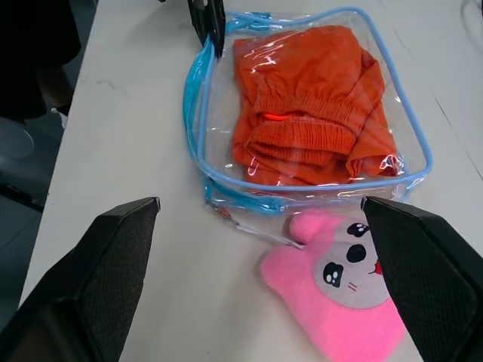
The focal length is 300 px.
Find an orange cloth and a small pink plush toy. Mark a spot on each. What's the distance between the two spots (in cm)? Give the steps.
Orange cloth: pixel (312, 124), depth ≈ 25.5 cm
Small pink plush toy: pixel (329, 282), depth ≈ 18.6 cm
Gap across the image ≈ 11.2 cm
Depth gap = 25.5 - 18.6 = 6.9 cm
Total distance = √(gap across the image² + depth gap²) = √(11.2² + 6.9²) = 13.2 cm
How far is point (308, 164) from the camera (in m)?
0.248
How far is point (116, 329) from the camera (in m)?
0.068
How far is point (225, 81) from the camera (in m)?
0.321
